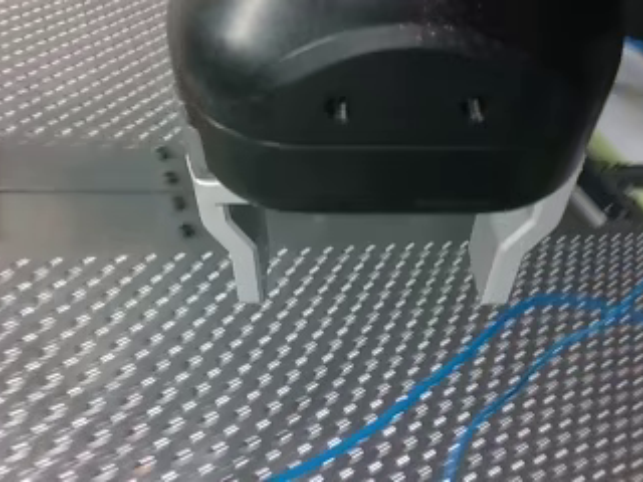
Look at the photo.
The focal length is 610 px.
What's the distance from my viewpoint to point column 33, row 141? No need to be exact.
48 cm

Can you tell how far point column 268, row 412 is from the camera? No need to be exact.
37 cm

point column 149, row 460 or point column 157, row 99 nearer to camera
point column 149, row 460

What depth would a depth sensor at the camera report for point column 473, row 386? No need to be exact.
44 cm

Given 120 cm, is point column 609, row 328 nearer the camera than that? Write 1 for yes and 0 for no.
1

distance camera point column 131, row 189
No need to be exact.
47 cm

